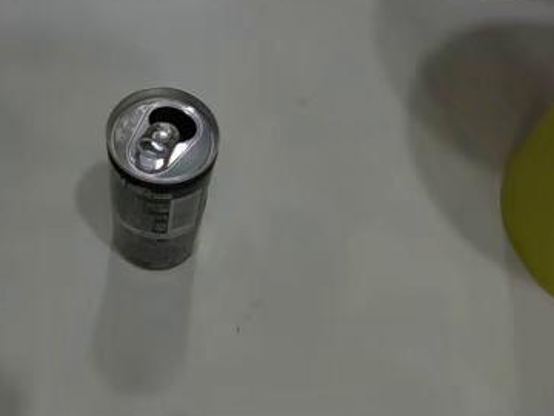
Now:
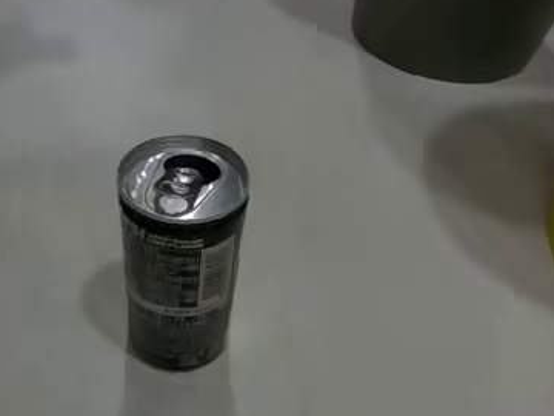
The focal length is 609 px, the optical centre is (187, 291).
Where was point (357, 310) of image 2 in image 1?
[312, 231]
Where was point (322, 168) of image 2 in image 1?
[315, 79]
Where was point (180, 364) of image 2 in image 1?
[153, 266]
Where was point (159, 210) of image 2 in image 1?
[138, 165]
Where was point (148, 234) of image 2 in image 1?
[128, 184]
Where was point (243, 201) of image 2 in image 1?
[211, 161]
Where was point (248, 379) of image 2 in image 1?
[206, 284]
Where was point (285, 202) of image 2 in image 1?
[272, 114]
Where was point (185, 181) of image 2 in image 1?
[164, 136]
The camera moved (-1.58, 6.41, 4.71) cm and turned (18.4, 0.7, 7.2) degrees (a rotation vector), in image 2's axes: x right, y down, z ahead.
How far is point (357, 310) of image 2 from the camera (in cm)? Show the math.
In image 1: (312, 231)
Lens distortion: small
With the camera's turn undone = (312, 231) rotated by (-18.4, -0.7, -7.2) degrees = (310, 413)
Disparity in y = 413 - 310 = 103 px
Pixels from centre = 413 - 291 = 122 px
Depth = (focal length · move down - pixels from centre · move ahead) / disparity = (609 · 6.41 - 122 · 4.71) / 103 = (3903.69 - 574.62) / 103 = 3329.07 / 103 = 32.3 cm
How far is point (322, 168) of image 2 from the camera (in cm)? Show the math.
In image 1: (315, 79)
Lens distortion: small
With the camera's turn undone = (315, 79) rotated by (-18.4, -0.7, -7.2) degrees = (286, 270)
Disparity in y = 270 - 168 = 102 px
Pixels from centre = 270 - 291 = -21 px
Depth = (focal length · move down - pixels from centre · move ahead) / disparity = (609 · 6.41 - (-21) · 4.71) / 102 = (3903.69 - (-98.91)) / 102 = 4002.6 / 102 = 39.2 cm
